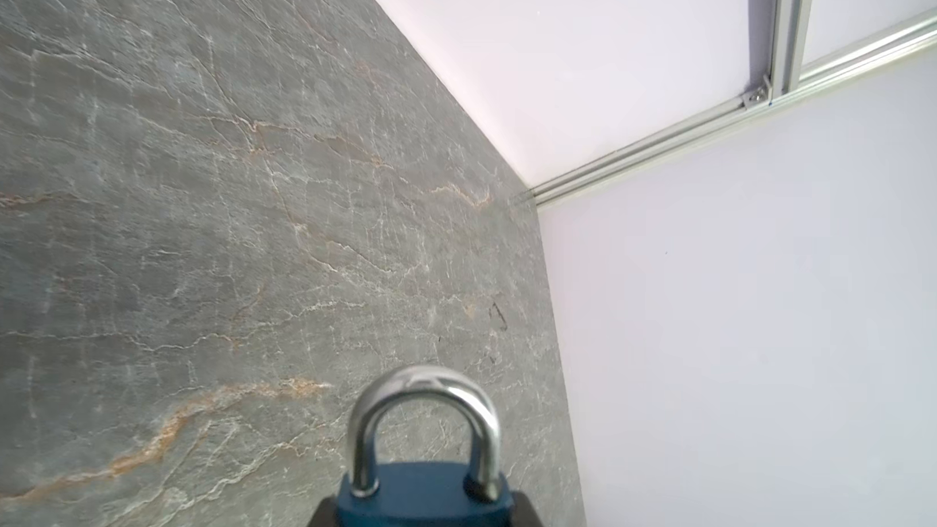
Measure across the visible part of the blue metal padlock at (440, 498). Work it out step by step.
Actual size ≈ 3.6 cm
Opposite edges: (341, 486), (510, 508)
Size in pixels = √((510 - 341)² + (508 - 486)²) = 170 px
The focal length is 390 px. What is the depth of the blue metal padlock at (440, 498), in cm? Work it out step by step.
Distance = focal length · actual size / size in pixels = 390 · 3.6 / 170 = 8.3 cm
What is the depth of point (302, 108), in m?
0.298
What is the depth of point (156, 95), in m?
0.210
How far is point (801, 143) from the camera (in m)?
0.581
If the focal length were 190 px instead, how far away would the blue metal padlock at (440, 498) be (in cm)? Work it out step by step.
Distance = focal length · actual size / size in pixels = 190 · 3.6 / 170 = 4.0 cm
